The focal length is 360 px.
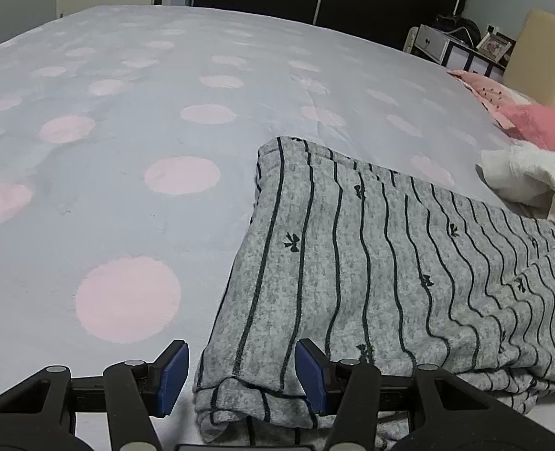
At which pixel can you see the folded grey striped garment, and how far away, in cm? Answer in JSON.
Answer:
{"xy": [395, 278], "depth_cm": 24.8}

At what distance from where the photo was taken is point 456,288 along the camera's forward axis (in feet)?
0.827

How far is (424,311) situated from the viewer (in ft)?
0.752

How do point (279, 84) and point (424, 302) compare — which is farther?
point (279, 84)

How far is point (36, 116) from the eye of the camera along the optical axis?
390 mm

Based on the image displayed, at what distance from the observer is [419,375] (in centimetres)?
9.1

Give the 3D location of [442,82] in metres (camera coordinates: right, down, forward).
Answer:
(0.579, -0.506, 1.076)

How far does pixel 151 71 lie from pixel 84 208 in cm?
38.3

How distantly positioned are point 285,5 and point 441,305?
2297mm

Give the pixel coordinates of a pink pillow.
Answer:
(553, 130)

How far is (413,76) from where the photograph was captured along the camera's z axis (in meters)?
0.978

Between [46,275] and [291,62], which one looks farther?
[291,62]

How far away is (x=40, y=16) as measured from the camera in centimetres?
166.4

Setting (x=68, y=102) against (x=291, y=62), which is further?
(x=291, y=62)

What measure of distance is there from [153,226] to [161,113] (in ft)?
0.721

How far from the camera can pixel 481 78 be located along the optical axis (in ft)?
3.604

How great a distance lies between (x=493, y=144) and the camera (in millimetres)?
708

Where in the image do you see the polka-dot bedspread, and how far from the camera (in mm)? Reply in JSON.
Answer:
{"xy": [99, 159], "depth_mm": 336}

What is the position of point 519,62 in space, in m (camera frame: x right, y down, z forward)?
(1.159, -0.800, 1.270)

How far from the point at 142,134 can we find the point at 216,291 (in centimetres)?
23.6
